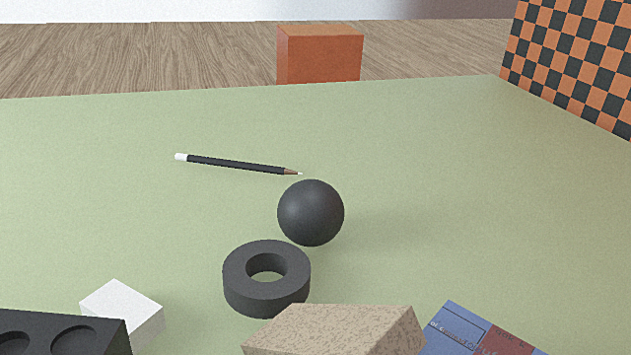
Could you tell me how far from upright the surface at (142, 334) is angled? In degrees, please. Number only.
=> 0
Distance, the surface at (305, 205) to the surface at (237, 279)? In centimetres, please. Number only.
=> 7.6
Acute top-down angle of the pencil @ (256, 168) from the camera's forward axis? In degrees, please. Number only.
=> 81
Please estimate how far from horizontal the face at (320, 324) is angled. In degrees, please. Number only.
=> 35
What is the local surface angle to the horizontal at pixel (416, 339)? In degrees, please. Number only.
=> 55
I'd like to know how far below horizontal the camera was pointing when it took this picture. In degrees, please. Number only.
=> 30
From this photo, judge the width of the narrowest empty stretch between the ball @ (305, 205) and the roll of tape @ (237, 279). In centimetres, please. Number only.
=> 0.7
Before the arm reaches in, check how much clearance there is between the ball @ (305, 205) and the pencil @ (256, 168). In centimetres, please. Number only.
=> 8.2
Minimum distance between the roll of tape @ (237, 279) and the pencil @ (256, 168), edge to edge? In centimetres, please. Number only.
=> 13.3
